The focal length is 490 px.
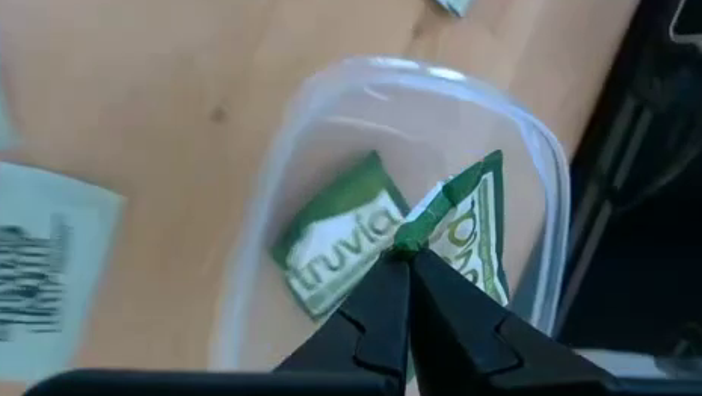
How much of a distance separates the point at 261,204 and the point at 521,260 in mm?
116

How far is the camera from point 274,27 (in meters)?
0.159

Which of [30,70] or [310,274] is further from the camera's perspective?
[310,274]

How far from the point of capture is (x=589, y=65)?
0.715 feet

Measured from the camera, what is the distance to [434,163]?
192mm

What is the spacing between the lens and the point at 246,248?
6.57 inches

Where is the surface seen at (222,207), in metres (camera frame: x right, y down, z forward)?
(-0.043, 0.003, 0.162)

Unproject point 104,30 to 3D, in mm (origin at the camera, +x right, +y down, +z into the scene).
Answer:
(-72, -49, 140)

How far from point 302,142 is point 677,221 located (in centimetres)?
18.4

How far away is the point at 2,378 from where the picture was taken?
0.471 ft

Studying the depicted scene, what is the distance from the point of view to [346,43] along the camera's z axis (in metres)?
0.170

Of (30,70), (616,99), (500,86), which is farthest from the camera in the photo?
(616,99)

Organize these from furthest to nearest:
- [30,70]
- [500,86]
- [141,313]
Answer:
[500,86] > [141,313] > [30,70]

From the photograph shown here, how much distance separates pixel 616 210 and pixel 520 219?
55 millimetres

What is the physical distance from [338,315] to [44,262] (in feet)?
0.371

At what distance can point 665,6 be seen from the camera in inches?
8.38

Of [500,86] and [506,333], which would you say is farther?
[500,86]

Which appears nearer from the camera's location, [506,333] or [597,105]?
[506,333]

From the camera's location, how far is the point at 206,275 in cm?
16.3

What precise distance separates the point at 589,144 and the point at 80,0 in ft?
0.682

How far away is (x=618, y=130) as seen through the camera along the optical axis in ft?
0.730

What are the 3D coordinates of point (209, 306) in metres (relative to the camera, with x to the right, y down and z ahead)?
(-0.048, 0.036, 0.165)

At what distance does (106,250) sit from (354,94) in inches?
3.79
